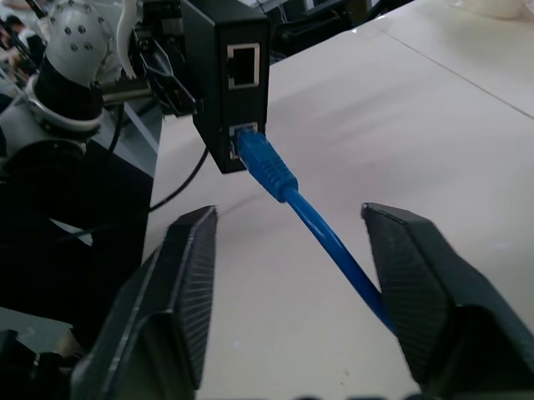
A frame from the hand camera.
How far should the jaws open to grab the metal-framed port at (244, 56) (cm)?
1.2 centimeters
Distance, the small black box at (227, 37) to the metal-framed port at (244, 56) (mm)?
9 millimeters
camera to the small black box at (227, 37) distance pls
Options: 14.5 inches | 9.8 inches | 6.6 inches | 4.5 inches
4.5 inches
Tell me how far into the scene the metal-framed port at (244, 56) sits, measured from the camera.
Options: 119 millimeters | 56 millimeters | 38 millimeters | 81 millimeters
119 millimeters
